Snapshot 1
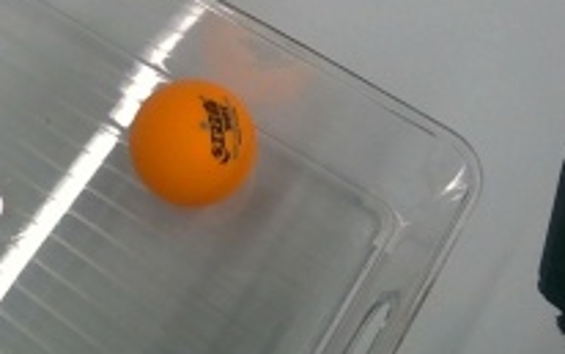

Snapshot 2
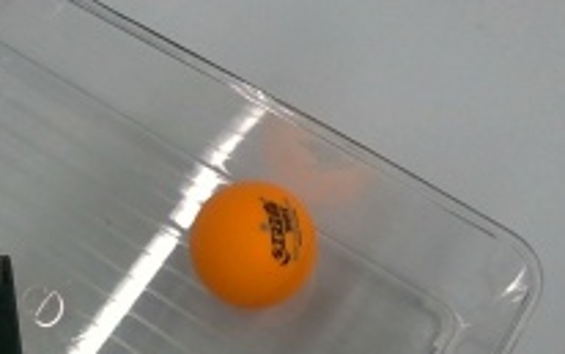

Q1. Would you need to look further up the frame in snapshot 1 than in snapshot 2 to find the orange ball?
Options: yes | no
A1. yes

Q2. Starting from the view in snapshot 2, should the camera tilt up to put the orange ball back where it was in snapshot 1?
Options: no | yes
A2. no

